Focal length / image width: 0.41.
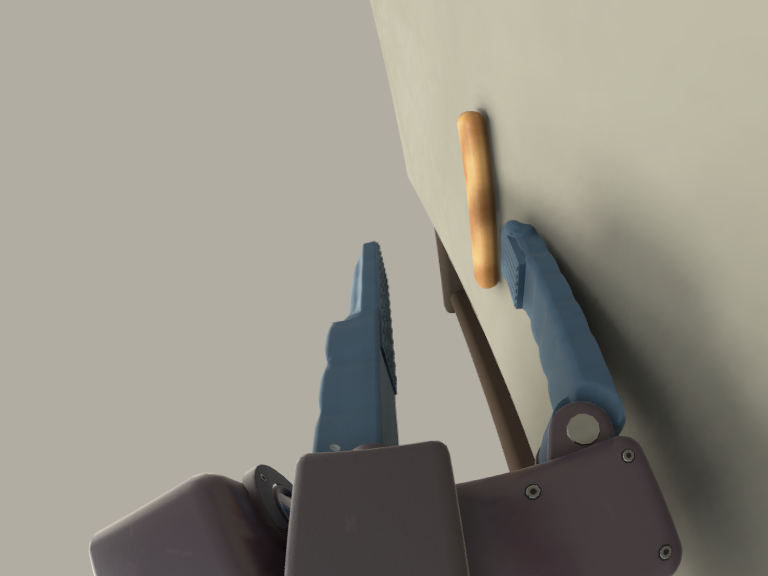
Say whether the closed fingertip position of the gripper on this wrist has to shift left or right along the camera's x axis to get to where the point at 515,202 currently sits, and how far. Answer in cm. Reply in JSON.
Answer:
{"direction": "right", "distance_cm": 8.6}

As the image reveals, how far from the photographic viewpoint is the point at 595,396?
0.084m

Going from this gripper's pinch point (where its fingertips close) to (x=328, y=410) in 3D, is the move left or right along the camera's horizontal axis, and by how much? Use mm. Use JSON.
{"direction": "left", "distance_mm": 19}

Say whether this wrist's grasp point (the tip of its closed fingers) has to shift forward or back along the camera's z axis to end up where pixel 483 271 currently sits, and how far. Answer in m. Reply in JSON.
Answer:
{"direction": "forward", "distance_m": 0.050}

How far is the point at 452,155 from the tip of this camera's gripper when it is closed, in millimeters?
193

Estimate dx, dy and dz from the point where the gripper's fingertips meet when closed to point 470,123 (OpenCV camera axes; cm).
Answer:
(5.9, -9.8, -1.2)

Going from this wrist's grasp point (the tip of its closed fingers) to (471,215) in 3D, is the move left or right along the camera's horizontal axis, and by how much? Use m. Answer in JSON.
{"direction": "right", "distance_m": 0.068}

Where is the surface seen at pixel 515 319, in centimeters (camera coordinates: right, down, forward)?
(10.6, 2.6, 23.9)

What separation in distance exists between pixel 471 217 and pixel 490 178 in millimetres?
37

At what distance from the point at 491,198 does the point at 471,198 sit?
0.050 ft

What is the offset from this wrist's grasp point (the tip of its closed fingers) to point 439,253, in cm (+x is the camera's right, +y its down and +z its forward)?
(57.8, -34.4, 303.0)

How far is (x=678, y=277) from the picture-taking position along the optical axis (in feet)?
0.217

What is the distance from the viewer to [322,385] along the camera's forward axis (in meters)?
0.106

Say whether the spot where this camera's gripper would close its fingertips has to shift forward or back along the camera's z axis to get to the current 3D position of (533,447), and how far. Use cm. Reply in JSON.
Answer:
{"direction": "forward", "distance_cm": 2.4}

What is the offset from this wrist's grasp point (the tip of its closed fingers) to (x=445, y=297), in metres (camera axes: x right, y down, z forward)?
(0.701, 0.124, 3.342)

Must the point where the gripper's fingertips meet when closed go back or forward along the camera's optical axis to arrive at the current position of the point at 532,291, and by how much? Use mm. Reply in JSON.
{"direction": "back", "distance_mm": 58}

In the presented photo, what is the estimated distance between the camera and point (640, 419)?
0.291 feet

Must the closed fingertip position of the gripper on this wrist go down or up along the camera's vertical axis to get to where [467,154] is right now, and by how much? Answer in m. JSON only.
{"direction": "up", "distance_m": 0.080}

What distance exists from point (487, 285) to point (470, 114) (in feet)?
0.461

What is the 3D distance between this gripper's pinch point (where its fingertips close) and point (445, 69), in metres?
0.205
